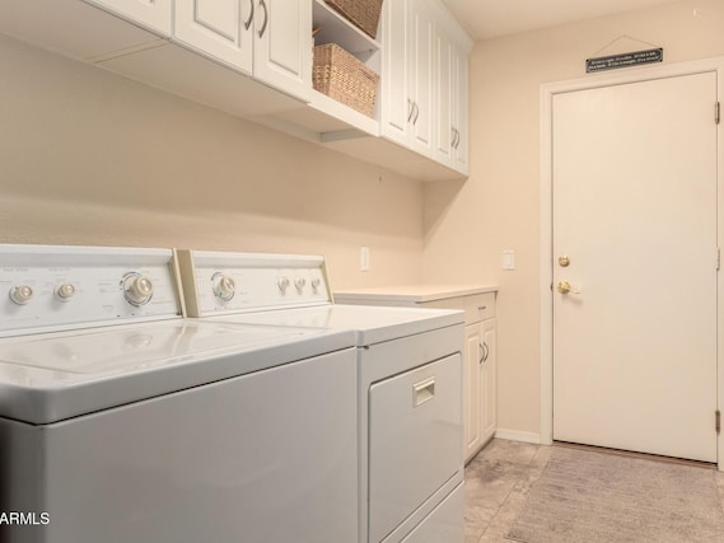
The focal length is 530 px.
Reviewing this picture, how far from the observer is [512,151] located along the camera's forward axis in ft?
10.5

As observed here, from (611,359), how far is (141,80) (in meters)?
2.70

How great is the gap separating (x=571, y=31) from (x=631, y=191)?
3.25ft

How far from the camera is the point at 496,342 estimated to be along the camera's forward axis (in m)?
3.24

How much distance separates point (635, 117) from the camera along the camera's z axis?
2.90 meters

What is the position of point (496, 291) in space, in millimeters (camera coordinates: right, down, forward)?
(825, 125, 3235)

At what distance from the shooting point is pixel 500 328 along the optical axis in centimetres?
324

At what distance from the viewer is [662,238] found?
2.84 metres

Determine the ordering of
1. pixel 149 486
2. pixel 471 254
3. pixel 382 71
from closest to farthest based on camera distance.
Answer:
pixel 149 486 → pixel 382 71 → pixel 471 254

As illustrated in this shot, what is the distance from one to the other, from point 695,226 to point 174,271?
2630 mm

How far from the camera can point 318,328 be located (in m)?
1.17

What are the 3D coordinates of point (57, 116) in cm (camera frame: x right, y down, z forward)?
(-78, -40, 137)

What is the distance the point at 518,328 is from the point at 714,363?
1005mm

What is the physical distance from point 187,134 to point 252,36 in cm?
42

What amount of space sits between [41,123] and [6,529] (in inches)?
41.9

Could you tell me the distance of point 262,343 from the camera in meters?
0.92

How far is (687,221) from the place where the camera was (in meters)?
2.79

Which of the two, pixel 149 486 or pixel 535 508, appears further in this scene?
pixel 535 508

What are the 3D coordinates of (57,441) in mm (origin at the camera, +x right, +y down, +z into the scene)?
(-338, 190, 593)

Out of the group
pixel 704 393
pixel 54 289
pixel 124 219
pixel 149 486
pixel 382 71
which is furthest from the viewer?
pixel 704 393

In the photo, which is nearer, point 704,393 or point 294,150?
point 294,150

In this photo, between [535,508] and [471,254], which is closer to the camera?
[535,508]

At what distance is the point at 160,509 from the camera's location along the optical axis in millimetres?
707
